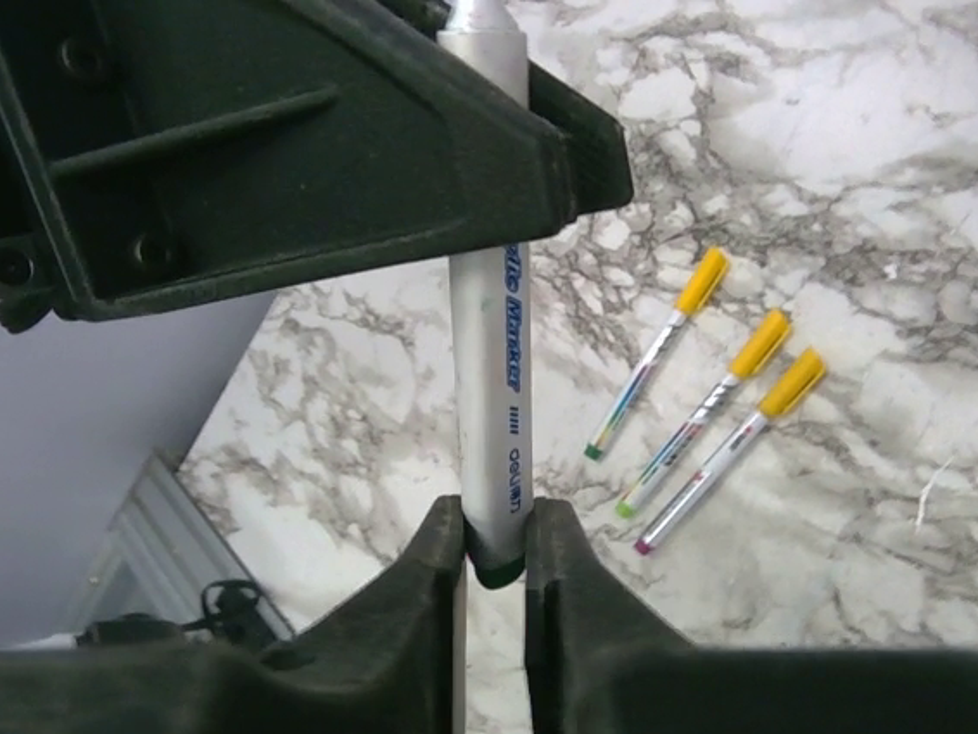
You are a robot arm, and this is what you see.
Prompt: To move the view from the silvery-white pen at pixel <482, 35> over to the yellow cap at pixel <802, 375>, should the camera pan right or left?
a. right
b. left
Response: a

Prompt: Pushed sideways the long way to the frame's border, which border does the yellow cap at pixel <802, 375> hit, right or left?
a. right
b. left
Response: b

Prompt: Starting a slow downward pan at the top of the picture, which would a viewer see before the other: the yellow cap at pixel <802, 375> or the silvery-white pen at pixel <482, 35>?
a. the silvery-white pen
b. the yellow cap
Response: a

